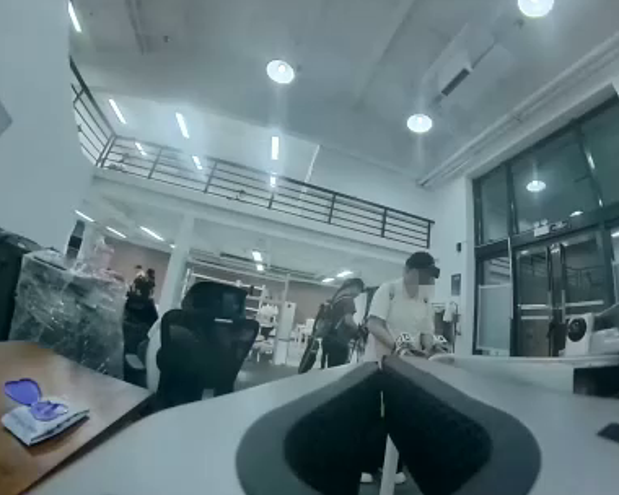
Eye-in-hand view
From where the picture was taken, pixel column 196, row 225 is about 4.74 m away.
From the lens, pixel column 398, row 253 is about 5.19 m away.
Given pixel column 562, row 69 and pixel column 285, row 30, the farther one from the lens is pixel column 285, row 30.
